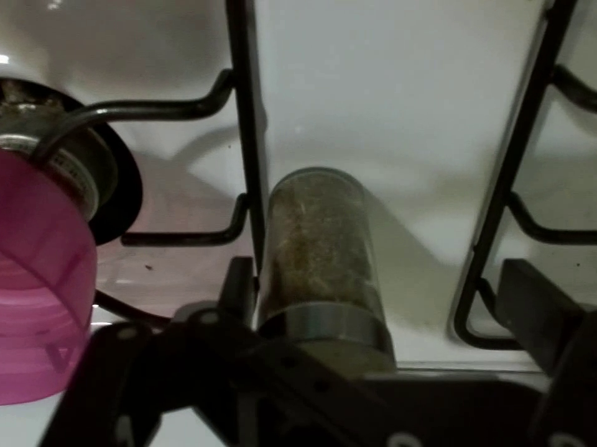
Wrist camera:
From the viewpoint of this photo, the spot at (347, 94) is 18 cm away.
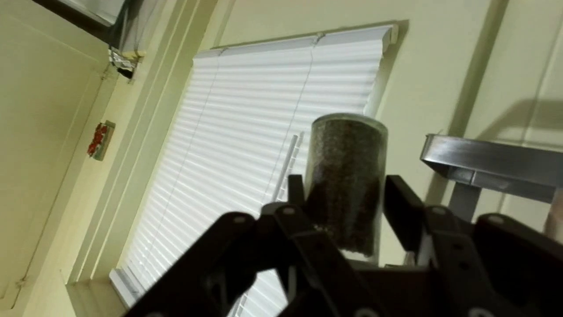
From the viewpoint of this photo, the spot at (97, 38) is 131 cm away.
